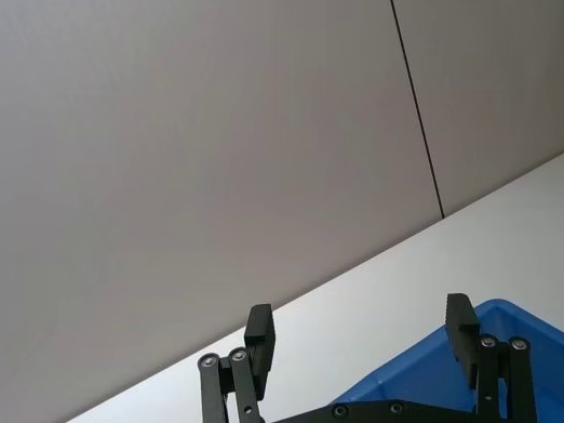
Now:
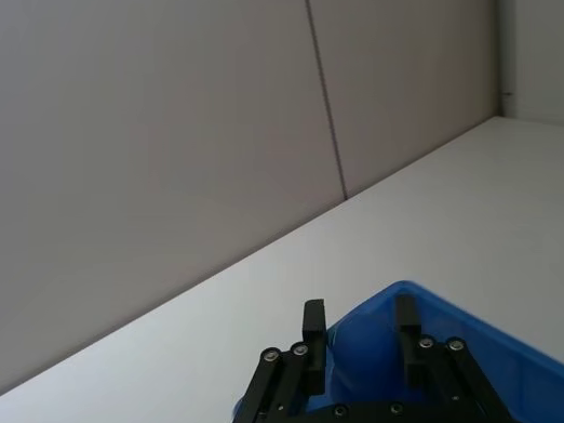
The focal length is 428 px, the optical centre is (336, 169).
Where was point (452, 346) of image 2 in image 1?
[515, 346]
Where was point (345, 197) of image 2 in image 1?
[442, 215]
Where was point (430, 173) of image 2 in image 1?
[537, 189]
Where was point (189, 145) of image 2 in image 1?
[287, 164]
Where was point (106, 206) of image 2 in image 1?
[215, 220]
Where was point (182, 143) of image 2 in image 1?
[280, 162]
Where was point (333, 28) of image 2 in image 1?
[424, 45]
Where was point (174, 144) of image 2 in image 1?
[274, 164]
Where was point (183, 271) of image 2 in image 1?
[283, 284]
